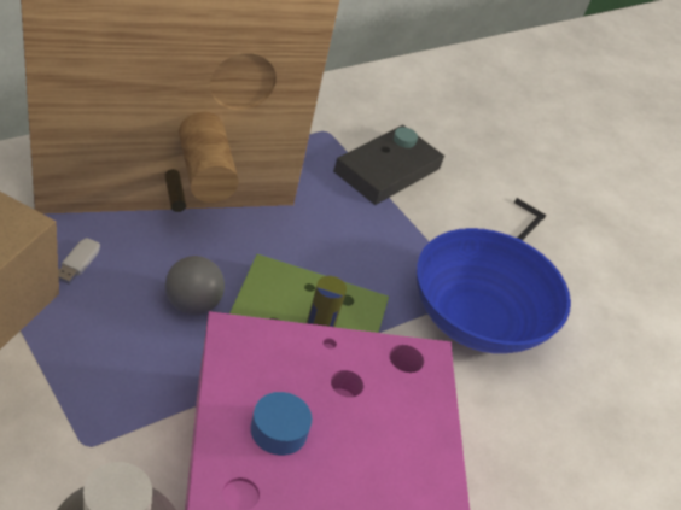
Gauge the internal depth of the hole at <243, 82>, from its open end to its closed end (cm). 0.4
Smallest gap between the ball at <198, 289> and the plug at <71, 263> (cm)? 6.4
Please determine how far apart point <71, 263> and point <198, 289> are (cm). 10.5
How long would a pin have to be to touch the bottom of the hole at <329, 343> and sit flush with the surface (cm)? 0.6
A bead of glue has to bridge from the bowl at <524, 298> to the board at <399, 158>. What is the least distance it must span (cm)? 8.2
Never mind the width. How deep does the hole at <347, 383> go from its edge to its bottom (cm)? 2.0
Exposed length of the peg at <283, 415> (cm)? 1.5
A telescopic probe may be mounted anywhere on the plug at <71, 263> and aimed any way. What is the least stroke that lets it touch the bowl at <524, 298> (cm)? 23.8
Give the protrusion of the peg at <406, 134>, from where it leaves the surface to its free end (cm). 0.7
